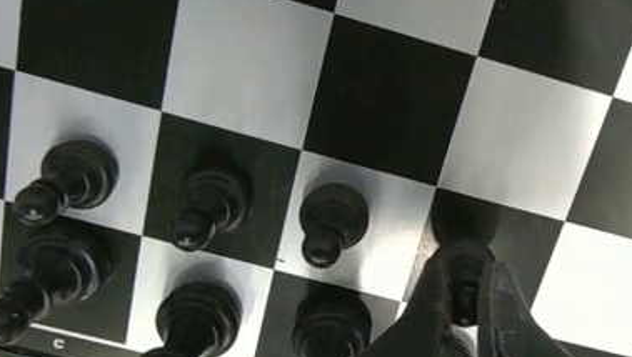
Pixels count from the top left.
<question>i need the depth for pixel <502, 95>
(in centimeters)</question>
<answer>15.4 centimeters.</answer>
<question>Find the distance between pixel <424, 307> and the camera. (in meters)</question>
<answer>About 0.110 meters from the camera.</answer>
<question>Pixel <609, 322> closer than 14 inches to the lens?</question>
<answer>Yes.</answer>
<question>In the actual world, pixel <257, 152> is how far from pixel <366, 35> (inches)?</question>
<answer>Roughly 1.4 inches.</answer>
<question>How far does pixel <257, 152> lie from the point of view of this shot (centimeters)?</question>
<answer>About 16.9 centimeters.</answer>
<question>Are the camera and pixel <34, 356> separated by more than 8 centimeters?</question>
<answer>Yes.</answer>
